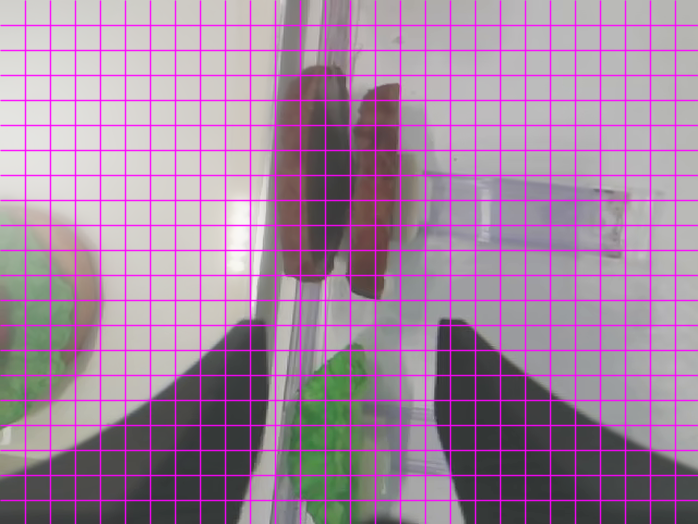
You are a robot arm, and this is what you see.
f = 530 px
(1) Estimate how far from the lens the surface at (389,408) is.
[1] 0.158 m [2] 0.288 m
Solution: [2]
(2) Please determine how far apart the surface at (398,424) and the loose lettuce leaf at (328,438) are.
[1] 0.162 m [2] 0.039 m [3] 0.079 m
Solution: [2]
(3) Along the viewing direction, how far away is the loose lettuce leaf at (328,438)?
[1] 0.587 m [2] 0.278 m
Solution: [2]
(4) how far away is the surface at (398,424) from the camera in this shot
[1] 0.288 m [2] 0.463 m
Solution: [1]
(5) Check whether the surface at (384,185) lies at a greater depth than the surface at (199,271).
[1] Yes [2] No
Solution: [2]
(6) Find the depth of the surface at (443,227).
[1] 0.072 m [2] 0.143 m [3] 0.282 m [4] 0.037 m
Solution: [3]
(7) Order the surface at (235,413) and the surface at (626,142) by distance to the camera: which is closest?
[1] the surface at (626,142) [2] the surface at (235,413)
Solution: [2]
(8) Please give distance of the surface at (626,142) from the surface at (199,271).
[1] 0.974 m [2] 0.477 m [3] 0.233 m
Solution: [3]
